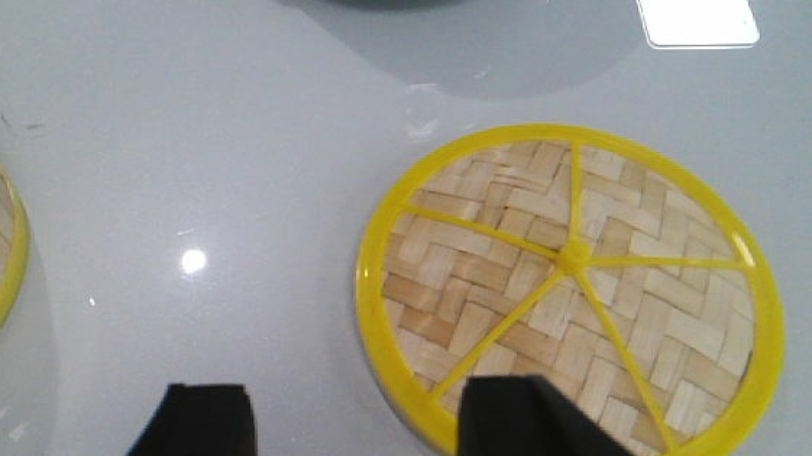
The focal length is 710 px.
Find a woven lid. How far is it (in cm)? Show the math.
Pixel: (556, 252)
Edges: (356, 274), (781, 320)
Size in the image = √((781 − 356)² + (320 − 274)²) = 427 px
Physical size ≈ 22.0 cm
Depth = focal length × physical size ÷ size in the image = 710 × 22.0 ÷ 427 = 36.6 cm
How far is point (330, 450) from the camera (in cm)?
36.3
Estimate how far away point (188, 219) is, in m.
0.438
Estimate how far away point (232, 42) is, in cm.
51.4
